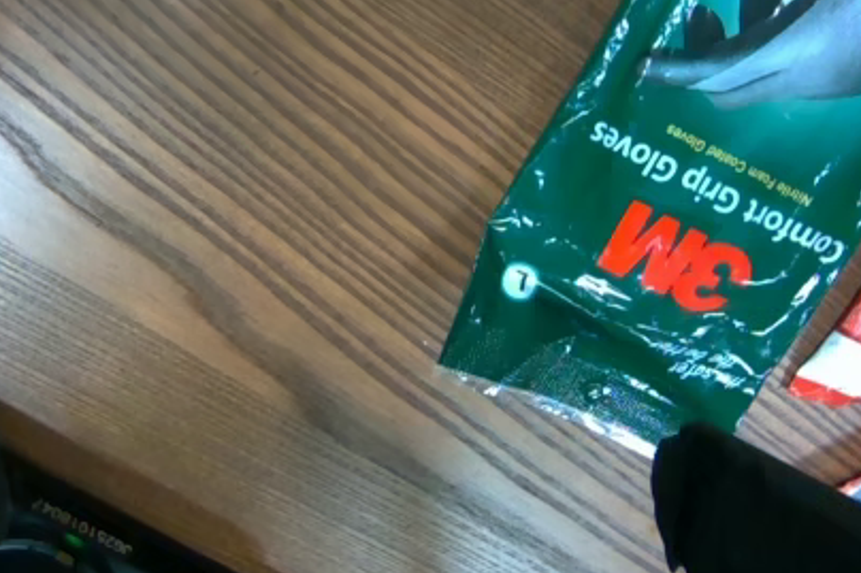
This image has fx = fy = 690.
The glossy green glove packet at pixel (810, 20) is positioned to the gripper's right.
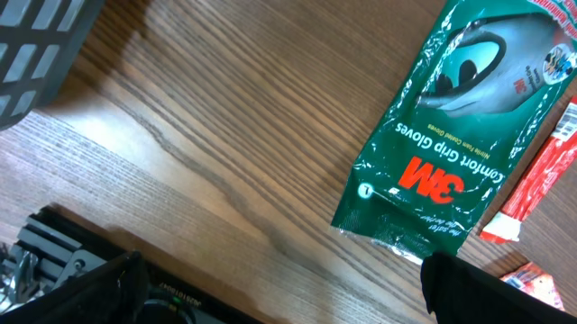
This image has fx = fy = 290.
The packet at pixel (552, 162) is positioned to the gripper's right.
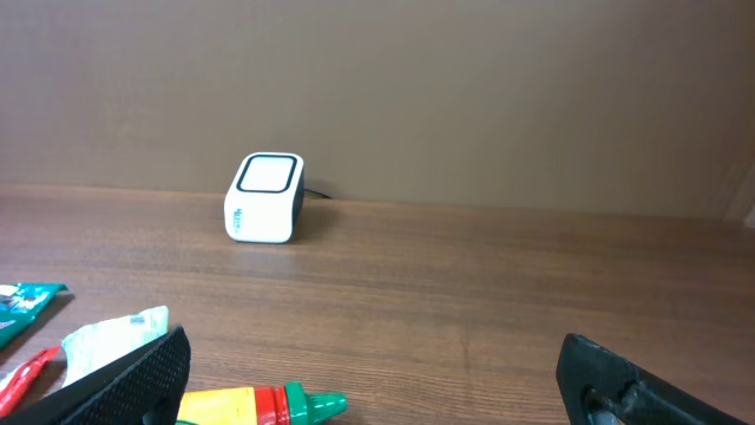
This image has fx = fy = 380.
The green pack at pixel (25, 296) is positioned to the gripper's left.
